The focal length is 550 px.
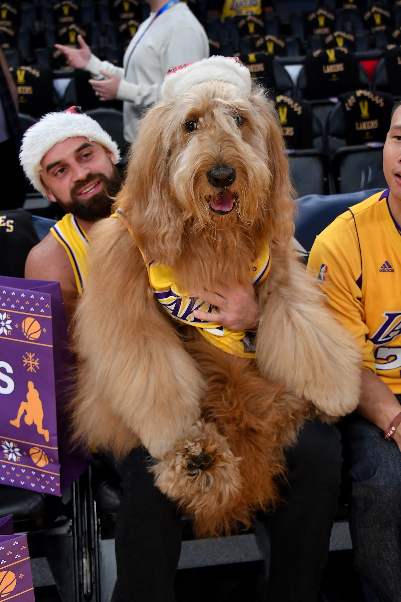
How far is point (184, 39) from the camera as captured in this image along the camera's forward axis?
9.21ft

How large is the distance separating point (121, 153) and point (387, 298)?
6.95 feet

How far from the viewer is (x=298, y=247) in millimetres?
2057

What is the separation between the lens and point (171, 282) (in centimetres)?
157

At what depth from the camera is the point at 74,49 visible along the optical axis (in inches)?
128

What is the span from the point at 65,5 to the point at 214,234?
926 cm

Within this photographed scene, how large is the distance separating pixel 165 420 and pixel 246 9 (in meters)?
9.03

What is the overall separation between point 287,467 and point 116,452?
507 mm

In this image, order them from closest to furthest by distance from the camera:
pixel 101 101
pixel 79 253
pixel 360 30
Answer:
pixel 79 253
pixel 101 101
pixel 360 30

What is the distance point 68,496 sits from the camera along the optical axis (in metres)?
2.06

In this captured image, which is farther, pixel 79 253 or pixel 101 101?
pixel 101 101

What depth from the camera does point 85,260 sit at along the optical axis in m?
1.77

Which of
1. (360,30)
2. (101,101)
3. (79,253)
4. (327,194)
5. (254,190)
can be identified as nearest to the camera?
(254,190)

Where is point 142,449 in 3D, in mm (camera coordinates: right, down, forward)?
(-170, 432, 1611)

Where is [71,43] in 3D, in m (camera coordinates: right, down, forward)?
(-1.93, -3.84, 8.28)

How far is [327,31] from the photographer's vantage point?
8.93 metres

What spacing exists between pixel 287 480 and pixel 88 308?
2.51 ft

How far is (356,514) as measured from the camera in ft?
5.40

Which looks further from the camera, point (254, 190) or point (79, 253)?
point (79, 253)

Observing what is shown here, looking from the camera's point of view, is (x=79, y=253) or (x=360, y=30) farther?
(x=360, y=30)

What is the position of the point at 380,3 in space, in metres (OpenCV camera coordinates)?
(3.04, -5.03, 9.38)

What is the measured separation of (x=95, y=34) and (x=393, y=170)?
8051 mm

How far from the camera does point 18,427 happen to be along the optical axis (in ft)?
5.55
